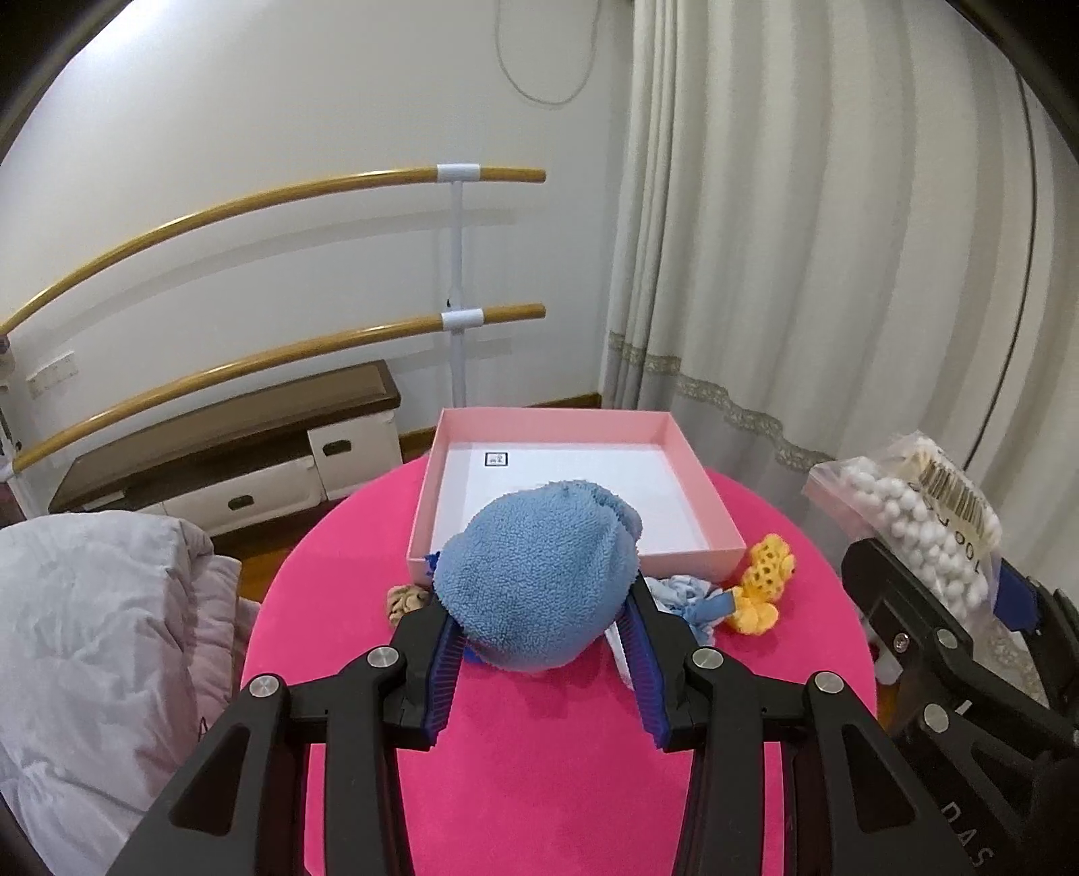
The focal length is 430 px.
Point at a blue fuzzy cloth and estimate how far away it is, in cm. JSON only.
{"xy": [541, 570], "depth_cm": 9.0}
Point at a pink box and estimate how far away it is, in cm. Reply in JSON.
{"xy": [489, 454], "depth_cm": 53.5}
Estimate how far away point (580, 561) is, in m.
0.092
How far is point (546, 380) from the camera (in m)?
1.814
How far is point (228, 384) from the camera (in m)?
1.179
